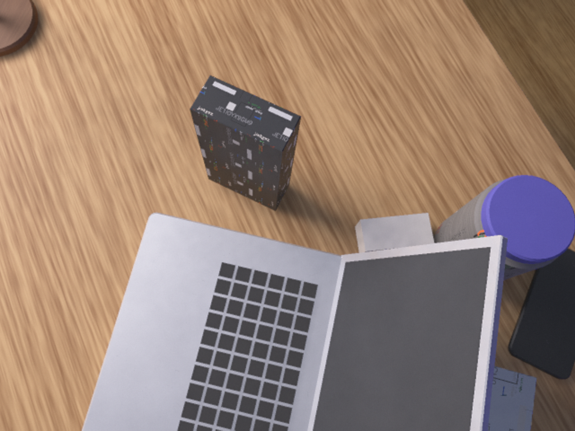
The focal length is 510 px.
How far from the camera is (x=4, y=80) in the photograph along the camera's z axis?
25.05 inches

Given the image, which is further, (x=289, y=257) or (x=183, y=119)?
(x=183, y=119)

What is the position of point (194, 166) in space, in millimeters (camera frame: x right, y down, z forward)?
(-113, -60, 618)

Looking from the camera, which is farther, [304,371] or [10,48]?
[10,48]

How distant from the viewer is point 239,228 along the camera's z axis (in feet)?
1.967

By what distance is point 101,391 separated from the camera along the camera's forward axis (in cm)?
53.0

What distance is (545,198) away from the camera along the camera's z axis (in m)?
0.475

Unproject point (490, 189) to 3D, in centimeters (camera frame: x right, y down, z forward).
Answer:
(19.3, -2.4, 49.2)

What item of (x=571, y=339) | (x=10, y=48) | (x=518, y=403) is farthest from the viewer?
(x=10, y=48)

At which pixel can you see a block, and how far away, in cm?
(393, 232), 57.5 cm

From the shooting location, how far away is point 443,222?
1.974 ft

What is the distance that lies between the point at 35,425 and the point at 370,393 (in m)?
0.350

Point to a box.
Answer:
(245, 141)

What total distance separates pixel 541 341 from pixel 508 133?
0.839 feet

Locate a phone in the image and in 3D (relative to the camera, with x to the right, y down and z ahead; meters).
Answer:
[556,313], at (0.302, 0.110, 0.584)

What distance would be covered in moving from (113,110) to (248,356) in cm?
34.4

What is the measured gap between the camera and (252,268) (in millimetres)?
575

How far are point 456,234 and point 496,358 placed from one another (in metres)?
0.158

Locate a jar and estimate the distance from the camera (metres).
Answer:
(518, 219), 0.468 metres

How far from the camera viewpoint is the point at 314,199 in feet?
2.016

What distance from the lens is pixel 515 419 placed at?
0.520 m
